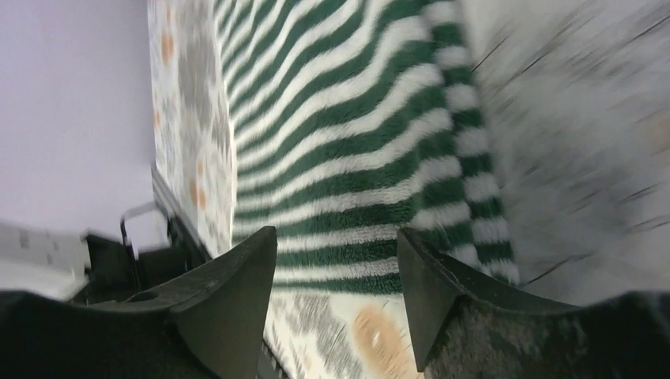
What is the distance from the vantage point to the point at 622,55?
0.298 feet

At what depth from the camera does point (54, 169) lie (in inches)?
23.82

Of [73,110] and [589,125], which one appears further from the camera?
[73,110]

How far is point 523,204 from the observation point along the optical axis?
116mm

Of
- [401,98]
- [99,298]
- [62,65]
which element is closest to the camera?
[401,98]

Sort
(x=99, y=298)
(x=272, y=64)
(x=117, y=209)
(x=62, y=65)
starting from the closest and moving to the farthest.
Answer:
(x=272, y=64) < (x=99, y=298) < (x=62, y=65) < (x=117, y=209)

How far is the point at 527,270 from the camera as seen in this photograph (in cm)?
11.8

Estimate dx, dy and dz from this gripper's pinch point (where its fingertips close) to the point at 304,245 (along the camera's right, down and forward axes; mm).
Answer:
(-19, 14, 54)

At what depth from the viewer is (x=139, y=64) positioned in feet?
2.045

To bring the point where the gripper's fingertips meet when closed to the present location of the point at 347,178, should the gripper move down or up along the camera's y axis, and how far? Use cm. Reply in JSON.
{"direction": "up", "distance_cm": 2.5}

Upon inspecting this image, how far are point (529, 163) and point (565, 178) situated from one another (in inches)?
0.46

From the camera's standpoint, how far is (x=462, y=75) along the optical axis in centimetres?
12.5

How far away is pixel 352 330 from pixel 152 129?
0.644m

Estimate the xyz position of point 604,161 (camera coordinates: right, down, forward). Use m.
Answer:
(0.076, -0.009, 0.097)

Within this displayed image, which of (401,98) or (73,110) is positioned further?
(73,110)

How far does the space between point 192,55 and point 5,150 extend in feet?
1.384

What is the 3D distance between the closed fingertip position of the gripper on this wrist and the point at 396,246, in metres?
0.028

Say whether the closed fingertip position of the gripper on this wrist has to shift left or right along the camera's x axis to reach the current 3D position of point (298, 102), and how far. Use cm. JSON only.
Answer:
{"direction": "left", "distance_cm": 2.1}

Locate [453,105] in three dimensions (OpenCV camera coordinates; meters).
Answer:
(0.042, -0.033, 0.126)

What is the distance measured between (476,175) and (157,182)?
0.677 m

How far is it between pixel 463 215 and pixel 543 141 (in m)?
0.037

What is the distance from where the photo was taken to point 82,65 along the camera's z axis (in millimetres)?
576

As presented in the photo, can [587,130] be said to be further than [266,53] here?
No

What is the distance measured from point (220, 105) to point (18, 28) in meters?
0.443

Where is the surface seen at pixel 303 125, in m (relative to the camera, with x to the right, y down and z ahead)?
(-0.019, -0.038, 0.190)

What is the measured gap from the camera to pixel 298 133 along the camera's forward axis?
0.195 m

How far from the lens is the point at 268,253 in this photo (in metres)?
0.130
